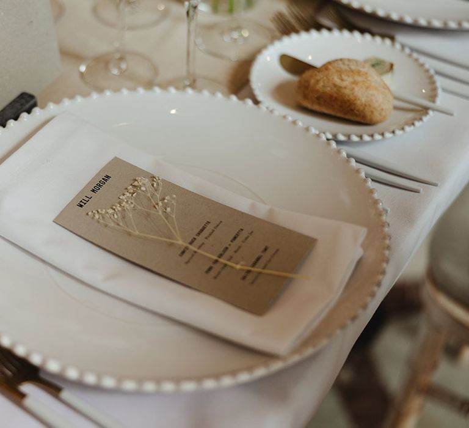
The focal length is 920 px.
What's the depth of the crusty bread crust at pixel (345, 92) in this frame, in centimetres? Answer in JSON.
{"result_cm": 79.8}

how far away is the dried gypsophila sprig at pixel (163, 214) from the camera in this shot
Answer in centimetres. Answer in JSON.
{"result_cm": 68.1}

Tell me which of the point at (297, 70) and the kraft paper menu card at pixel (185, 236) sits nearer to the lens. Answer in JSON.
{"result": "kraft paper menu card at pixel (185, 236)"}

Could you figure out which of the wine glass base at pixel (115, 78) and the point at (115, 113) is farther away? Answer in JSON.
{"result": "wine glass base at pixel (115, 78)"}

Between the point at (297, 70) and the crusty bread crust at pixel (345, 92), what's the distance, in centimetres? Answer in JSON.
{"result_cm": 8.3}

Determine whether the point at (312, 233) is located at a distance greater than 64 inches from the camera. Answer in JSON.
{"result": false}

